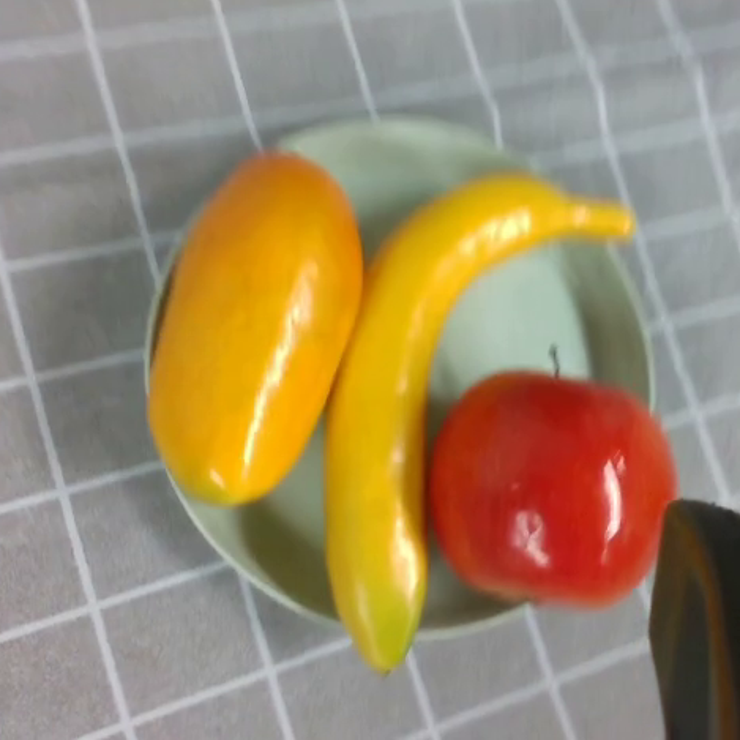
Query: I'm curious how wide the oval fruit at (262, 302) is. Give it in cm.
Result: 6.1
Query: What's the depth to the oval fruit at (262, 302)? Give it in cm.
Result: 30.0
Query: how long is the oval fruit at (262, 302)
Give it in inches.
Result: 4.8
